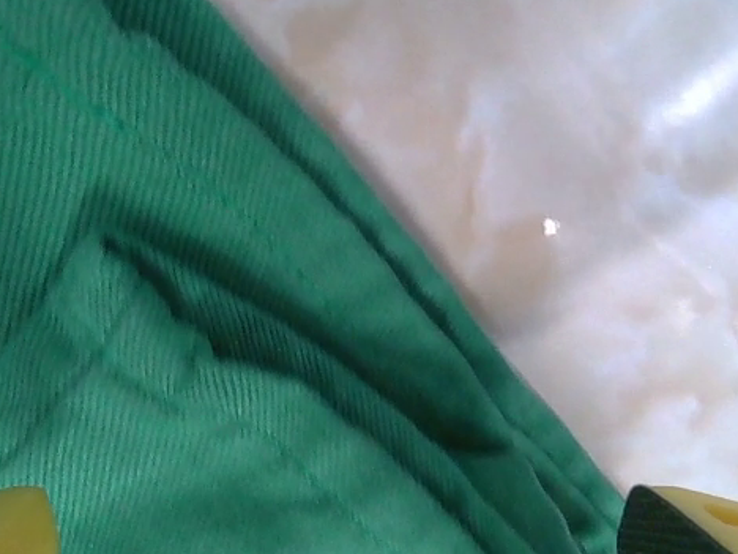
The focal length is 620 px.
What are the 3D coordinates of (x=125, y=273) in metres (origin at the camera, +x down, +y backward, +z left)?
(-0.001, -0.095, 0.038)

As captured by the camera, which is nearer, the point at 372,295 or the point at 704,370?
the point at 372,295

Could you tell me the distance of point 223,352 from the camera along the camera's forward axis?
0.338ft

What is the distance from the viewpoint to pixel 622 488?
141 mm

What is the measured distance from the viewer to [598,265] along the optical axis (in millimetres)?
114

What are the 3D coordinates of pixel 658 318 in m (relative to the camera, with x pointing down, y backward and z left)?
(0.008, -0.121, -0.055)

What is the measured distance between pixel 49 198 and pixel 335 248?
0.045 meters

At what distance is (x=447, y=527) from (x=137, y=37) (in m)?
0.100

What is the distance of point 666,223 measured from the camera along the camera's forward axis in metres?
0.112

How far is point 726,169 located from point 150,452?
11.2 centimetres

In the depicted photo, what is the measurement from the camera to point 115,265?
9.5cm

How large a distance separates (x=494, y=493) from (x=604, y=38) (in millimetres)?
84

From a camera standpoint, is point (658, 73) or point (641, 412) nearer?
point (658, 73)

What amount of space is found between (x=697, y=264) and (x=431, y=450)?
0.198 feet

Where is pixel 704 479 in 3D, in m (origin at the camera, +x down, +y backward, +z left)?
(0.046, -0.143, -0.076)

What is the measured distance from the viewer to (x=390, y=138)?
0.322 feet

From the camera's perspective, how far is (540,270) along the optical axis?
0.113 meters

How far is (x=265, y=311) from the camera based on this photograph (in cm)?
10.4

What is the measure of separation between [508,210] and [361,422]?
0.045 metres

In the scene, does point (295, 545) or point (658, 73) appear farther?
point (295, 545)

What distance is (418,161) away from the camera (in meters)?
0.101
